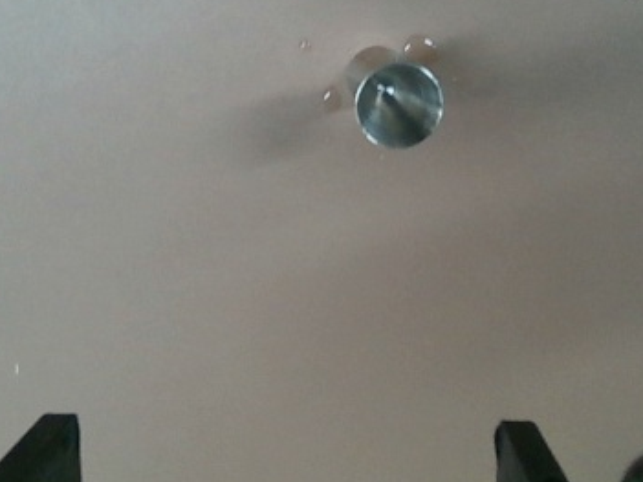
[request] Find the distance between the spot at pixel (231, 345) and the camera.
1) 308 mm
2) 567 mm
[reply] 2) 567 mm
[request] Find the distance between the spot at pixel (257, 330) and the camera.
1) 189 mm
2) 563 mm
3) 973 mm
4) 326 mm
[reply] 2) 563 mm
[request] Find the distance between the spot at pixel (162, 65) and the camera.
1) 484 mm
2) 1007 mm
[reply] 1) 484 mm
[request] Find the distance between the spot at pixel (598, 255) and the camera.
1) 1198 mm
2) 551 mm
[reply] 2) 551 mm
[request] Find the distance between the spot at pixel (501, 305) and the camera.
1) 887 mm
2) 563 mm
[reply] 2) 563 mm
